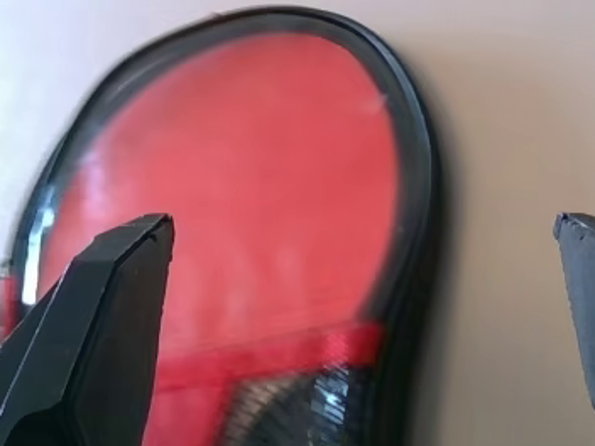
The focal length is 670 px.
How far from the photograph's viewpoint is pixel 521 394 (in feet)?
0.62

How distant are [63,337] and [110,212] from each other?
0.19 meters

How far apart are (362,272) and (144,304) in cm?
11.1

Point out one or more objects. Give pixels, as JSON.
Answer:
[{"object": "red case", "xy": [239, 201]}]

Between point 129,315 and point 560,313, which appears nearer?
point 129,315

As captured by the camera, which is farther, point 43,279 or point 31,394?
point 43,279

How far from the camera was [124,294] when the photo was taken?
0.10m

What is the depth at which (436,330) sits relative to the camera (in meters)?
0.21

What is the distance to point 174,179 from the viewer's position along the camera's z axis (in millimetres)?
274

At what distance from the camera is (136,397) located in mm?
108

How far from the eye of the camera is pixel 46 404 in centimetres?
8.2

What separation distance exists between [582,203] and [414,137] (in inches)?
2.37

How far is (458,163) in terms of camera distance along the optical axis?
0.793 ft

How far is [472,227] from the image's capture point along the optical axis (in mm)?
225

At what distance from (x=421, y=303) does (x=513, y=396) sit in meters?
0.04

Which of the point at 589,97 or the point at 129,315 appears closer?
the point at 129,315

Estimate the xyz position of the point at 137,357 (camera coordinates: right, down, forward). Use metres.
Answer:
(-0.026, 0.022, 0.110)

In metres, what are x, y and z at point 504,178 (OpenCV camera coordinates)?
(0.072, -0.016, 0.230)
